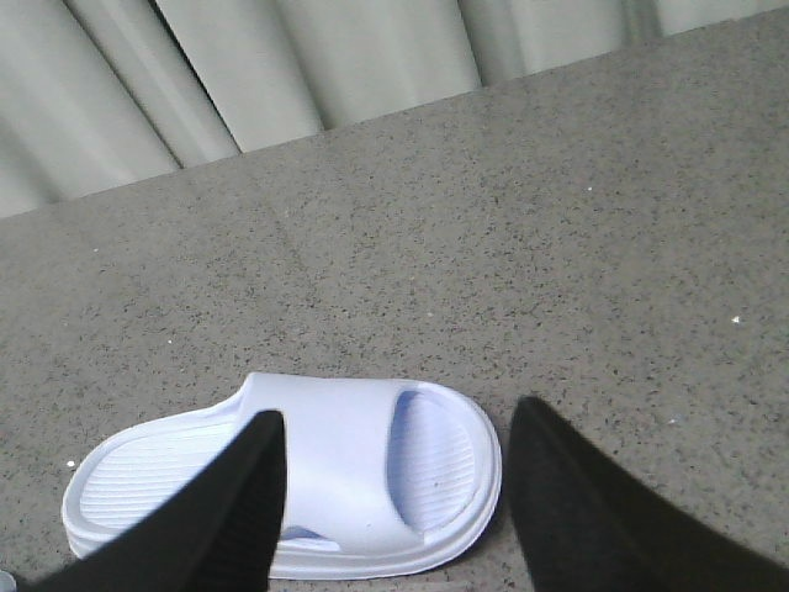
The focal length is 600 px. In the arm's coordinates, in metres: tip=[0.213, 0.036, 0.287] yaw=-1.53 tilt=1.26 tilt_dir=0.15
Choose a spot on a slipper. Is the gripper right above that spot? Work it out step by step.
Slipper: pixel (396, 459)
Going straight down, the gripper lands: below the picture
Gap right in the picture ≈ -0.049 m
Gap up in the picture ≈ 0.099 m
Picture right, in the arm's axes = (cos(yaw), sin(yaw)) = (cos(-1.53), sin(-1.53)) = (0.041, -0.999)
Picture up, in the arm's axes = (-sin(yaw), cos(yaw)) = (0.999, 0.041)
Move = gap right · picture right + gap up · picture up = -0.049 · (0.041, -0.999) + 0.099 · (0.999, 0.041) = (0.097, 0.053) m
Target = tip + move = (0.213, 0.036) + (0.097, 0.053) = (0.310, 0.089) m
Length of the move = √(0.097² + 0.053²) = 0.111 m
Lined up (within 0.02 m)? 0.111 ≥ 0.02, so no
